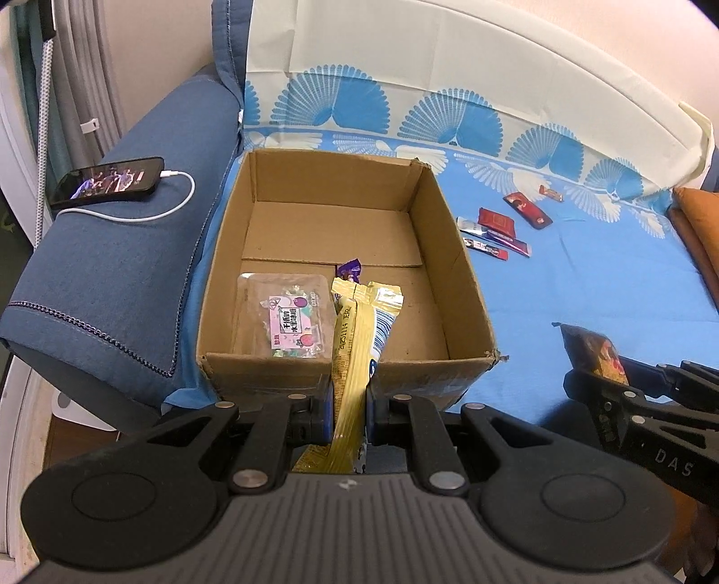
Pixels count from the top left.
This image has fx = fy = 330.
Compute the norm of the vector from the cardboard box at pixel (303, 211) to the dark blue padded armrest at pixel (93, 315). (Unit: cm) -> 36.3 cm
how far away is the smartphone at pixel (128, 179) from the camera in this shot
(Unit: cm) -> 32.6 cm
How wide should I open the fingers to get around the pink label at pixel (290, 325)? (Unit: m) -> 0.049 m
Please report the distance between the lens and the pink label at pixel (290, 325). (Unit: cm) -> 38.8 cm
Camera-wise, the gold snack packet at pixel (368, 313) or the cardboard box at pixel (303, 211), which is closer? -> The gold snack packet
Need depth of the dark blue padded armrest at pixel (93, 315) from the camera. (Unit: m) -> 0.249 m
